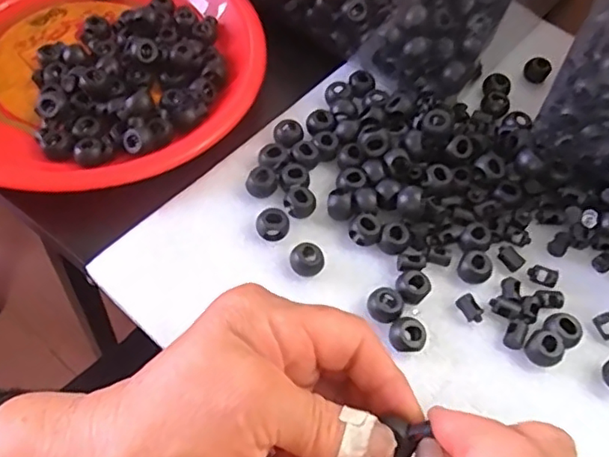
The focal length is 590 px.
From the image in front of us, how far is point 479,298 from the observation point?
314 millimetres

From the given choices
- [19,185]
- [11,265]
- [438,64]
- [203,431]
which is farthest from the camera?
[11,265]

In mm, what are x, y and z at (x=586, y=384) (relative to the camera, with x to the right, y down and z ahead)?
(139, 77, 300)

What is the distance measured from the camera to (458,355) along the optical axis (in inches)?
11.81

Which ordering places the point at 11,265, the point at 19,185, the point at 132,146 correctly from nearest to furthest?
the point at 19,185
the point at 132,146
the point at 11,265

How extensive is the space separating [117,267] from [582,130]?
26.6 centimetres

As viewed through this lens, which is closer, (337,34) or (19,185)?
(19,185)

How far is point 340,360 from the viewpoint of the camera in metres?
0.23

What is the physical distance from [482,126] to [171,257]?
0.21 metres

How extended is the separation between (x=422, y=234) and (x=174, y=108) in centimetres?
16.5

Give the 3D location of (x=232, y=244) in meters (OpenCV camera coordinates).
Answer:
(-0.039, 0.009, 0.317)

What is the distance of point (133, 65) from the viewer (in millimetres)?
365

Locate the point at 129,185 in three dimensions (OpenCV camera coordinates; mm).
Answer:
(-96, -23, 316)

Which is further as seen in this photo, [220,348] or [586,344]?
[586,344]

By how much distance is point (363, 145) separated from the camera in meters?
0.34

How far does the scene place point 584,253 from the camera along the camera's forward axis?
33.9 centimetres

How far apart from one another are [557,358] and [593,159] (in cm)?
12.3

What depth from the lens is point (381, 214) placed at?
13.15 inches

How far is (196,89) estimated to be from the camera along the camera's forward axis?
35.9 centimetres

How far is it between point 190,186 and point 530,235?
0.635ft

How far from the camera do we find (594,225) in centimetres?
34.1

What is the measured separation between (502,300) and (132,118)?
0.22 meters

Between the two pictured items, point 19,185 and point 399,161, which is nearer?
point 19,185
